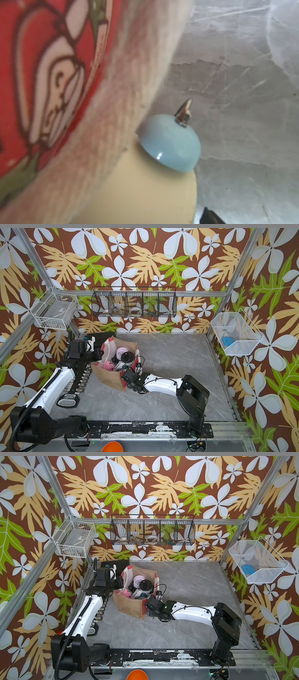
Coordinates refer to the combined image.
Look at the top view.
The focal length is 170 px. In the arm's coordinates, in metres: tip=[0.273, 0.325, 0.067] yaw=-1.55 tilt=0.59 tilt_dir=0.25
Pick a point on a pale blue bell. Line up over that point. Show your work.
Pale blue bell: at (170, 146)
Going straight down, the gripper lands at: (127, 222)
Offset right in the picture: about 0.023 m
Offset up in the picture: about 0.041 m
Picture right, in the arm's axes = (cos(yaw), sin(yaw)) = (cos(-1.55), sin(-1.55)) = (0.021, -1.000)
Picture up, in the arm's axes = (-sin(yaw), cos(yaw)) = (1.000, 0.021)
Move = offset right * picture right + offset up * picture up = 0.023 * (0.021, -1.000) + 0.041 * (1.000, 0.021) = (0.041, -0.022) m
Goal = tip + move = (0.273, 0.325) + (0.041, -0.022) = (0.314, 0.303) m
Distance to move = sqrt(0.041^2 + (-0.022)^2) = 0.047 m
Already lined up (within 0.02 m)? 0.047 >= 0.02, so no
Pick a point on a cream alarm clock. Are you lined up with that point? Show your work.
Cream alarm clock: at (134, 211)
Going straight down, the gripper lands at: (127, 222)
Offset right in the picture: about 0.007 m
Offset up in the picture: about 0.015 m
Picture right, in the arm's axes = (cos(yaw), sin(yaw)) = (cos(-1.55), sin(-1.55)) = (0.021, -1.000)
Picture up, in the arm's axes = (-sin(yaw), cos(yaw)) = (1.000, 0.021)
Move = offset right * picture right + offset up * picture up = 0.007 * (0.021, -1.000) + 0.015 * (1.000, 0.021) = (0.015, -0.007) m
Goal = tip + move = (0.273, 0.325) + (0.015, -0.007) = (0.288, 0.318) m
Distance to move = sqrt(0.015^2 + (-0.007)^2) = 0.017 m
Lined up (within 0.02 m)? 0.017 < 0.02, so yes
